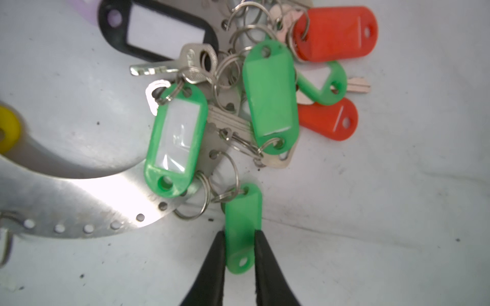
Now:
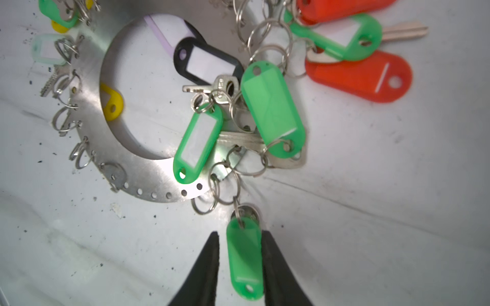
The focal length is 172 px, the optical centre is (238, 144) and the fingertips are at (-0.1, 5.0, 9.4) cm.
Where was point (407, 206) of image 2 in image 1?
[342, 222]
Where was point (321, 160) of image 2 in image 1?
[284, 191]
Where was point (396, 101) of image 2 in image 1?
[345, 140]
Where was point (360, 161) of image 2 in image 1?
[314, 190]
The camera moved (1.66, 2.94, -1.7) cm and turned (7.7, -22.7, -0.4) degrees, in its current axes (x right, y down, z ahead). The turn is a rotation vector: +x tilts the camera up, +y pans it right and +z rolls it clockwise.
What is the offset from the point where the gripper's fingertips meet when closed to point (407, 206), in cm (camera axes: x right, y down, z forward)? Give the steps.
Match in image 1: (342, 222)
Lens distortion: small
With the camera's turn undone = (342, 222) rotated by (-7.7, 22.7, 0.4) degrees = (494, 301)
Shift in y = 301 − 206 = 95 px
Pixels from centre = 301 − 144 = 157 px
Depth = (focal length × move down − pixels from centre × move ahead) / shift = (172 × 2.94 − 157 × (-1.7)) / 95 = (505.68 − (-266.9)) / 95 = 772.58 / 95 = 8.1 cm
Right of the camera = (x − centre x) × depth / focal length = (407 − 238) × 8.1 / 172 = 8.0 cm
Down from the camera = (y − centre y) × depth / focal length = (206 − 144) × 8.1 / 172 = 2.9 cm
Offset = (right, down, depth) − fingertips = (8.0, 2.9, 8.1) − (-0.1, 5.0, 9.4) = (8.1, -2.1, -1.3) cm
Is that point where the fingertips would close? no
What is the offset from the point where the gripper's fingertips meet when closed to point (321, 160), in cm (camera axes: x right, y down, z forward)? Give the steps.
Match in image 1: (284, 191)
Lens distortion: small
With the camera's turn undone = (284, 191) rotated by (-7.7, 22.7, 0.4) degrees = (376, 232)
Shift in y = 232 − 160 = 72 px
Pixels from centre = 232 − 144 = 88 px
Depth = (focal length × move down − pixels from centre × move ahead) / shift = (172 × 2.94 − 88 × (-1.7)) / 72 = (505.68 − (-149.6)) / 72 = 655.28 / 72 = 9.1 cm
Right of the camera = (x − centre x) × depth / focal length = (321 − 238) × 9.1 / 172 = 4.4 cm
Down from the camera = (y − centre y) × depth / focal length = (160 − 144) × 9.1 / 172 = 0.8 cm
Offset = (right, down, depth) − fingertips = (4.4, 0.8, 9.1) − (-0.1, 5.0, 9.4) = (4.5, -4.2, -0.3) cm
Is that point where the fingertips would close? no
